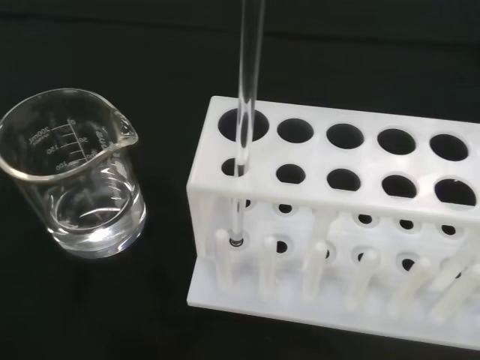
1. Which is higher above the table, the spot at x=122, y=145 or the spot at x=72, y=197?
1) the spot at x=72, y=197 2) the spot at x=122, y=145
2
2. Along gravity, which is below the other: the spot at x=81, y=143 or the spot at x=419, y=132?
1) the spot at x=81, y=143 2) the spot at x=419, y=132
1
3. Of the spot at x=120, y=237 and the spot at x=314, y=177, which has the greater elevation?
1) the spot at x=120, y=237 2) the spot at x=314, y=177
2
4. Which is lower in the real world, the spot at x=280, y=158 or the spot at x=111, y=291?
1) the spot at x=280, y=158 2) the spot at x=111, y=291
2
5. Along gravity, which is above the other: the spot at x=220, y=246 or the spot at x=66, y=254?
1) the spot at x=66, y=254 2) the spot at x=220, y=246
2
